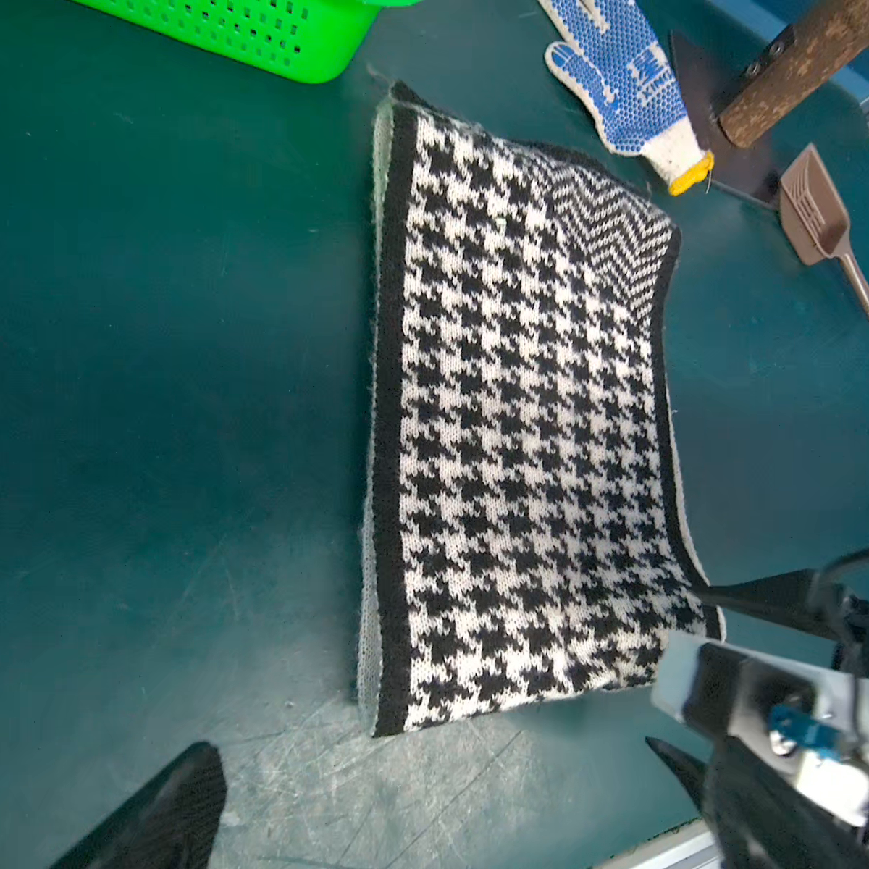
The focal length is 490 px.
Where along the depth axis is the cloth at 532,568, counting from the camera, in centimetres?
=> Maybe 29 centimetres.
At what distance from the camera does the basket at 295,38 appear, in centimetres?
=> Maybe 25 centimetres.
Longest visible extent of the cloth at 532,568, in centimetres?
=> I make the cloth at 532,568 about 33 centimetres.
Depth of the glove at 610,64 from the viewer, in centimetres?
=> The glove at 610,64 sits about 39 centimetres away.
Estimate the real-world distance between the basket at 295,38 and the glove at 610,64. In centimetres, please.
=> Best guess: 27 centimetres.
